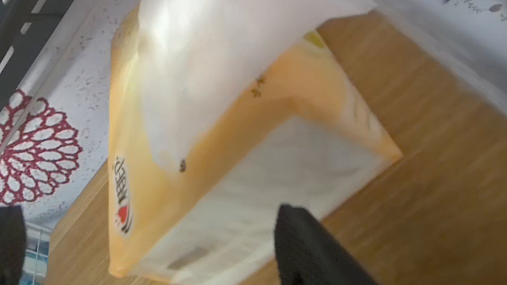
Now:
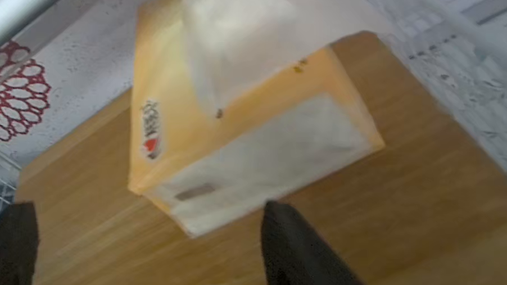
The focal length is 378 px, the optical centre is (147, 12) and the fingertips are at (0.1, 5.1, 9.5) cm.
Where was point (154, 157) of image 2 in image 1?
[127, 231]
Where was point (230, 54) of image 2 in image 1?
[183, 86]
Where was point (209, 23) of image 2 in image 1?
[160, 52]
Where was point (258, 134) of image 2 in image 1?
[231, 183]
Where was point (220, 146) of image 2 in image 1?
[189, 208]
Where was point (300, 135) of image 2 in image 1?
[284, 170]
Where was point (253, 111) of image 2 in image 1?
[216, 156]
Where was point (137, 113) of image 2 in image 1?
[111, 173]
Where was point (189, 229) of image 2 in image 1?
out of view
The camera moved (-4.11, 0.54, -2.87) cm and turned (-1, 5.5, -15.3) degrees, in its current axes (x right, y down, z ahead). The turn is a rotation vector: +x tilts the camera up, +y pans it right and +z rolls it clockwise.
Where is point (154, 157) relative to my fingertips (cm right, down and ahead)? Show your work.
In image 1: (127, 231)
Lens distortion: small
Corrected for the turn = (127, 231) rotated by (1, -5.5, 15.3) degrees = (34, 208)
Parallax in x = 34 - 154 = -120 px
Pixels from centre = 34 - 147 = -113 px
Depth = (focal length * move right - pixels from centre * move ahead) / parallax = (378 * (-4.11) - (-113) * (-2.87)) / (-120) = (-1553.58 - 324.31) / (-120) = -1877.89 / (-120) = 15.6 cm
Right of the camera ≈ 0.3 cm
Down from the camera ≈ 5.6 cm
Offset = (right, down, depth) - fingertips = (0.3, 5.6, 15.6) - (0.1, 5.1, 9.5) = (0.2, 0.5, 6.1) cm
Is that point where the fingertips would close? no
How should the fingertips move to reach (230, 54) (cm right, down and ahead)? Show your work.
In image 1: (183, 86)
Lens distortion: small
Corrected for the turn = (183, 86) rotated by (1, -5.5, 15.3) degrees = (127, 81)
Parallax in x = 127 - 230 = -103 px
Pixels from centre = 127 - 147 = -20 px
Depth = (focal length * move right - pixels from centre * move ahead) / parallax = (378 * (-4.11) - (-20) * (-2.87)) / (-103) = (-1553.58 - 57.4) / (-103) = -1610.98 / (-103) = 15.6 cm
Right of the camera = (x - centre x) * depth / focal length = (230 - 147) * 15.6 / 378 = 3.4 cm
Down from the camera = (y - centre y) * depth / focal length = (54 - 12) * 15.6 / 378 = 1.7 cm
Offset = (right, down, depth) - fingertips = (3.4, 1.7, 15.6) - (0.1, 5.1, 9.5) = (3.3, -3.4, 6.1) cm
Is that point where the fingertips would close? no
